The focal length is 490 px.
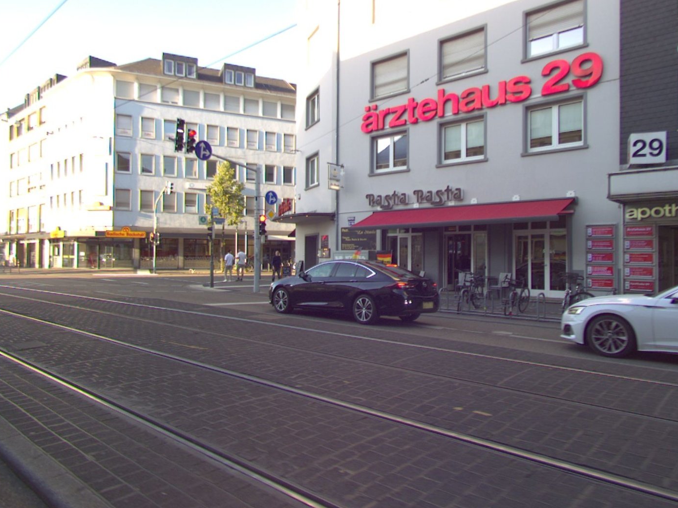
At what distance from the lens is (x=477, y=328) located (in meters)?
10.9

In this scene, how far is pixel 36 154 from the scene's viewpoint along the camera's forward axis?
164ft

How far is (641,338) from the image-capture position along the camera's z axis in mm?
7054

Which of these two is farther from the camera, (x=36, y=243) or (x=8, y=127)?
(x=8, y=127)

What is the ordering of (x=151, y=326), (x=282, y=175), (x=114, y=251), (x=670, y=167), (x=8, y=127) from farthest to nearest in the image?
(x=8, y=127) → (x=114, y=251) → (x=282, y=175) → (x=670, y=167) → (x=151, y=326)

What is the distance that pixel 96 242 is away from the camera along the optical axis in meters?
42.3

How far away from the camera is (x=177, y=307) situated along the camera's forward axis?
13.5m

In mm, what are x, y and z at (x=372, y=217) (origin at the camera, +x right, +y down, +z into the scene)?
(1370, -1426, 19455)

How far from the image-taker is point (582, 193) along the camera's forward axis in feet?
48.3

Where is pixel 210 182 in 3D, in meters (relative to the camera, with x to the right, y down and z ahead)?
(-11.58, -6.28, 44.32)

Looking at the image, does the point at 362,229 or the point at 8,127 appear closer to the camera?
the point at 362,229

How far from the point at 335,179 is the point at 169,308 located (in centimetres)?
1025

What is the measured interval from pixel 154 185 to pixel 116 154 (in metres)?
3.84

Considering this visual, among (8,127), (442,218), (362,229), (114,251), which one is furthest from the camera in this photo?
(8,127)

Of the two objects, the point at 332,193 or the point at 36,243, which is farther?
the point at 36,243

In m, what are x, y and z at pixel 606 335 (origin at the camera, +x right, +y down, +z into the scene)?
(4.09, 1.20, 7.35)

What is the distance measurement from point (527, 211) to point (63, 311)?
1301 cm

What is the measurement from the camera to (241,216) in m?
40.5

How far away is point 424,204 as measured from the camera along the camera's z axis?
61.0 feet

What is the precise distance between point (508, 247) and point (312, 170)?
1227 centimetres

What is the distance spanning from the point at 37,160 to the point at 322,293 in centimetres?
4985

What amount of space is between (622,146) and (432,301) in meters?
8.12

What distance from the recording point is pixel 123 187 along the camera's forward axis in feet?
136
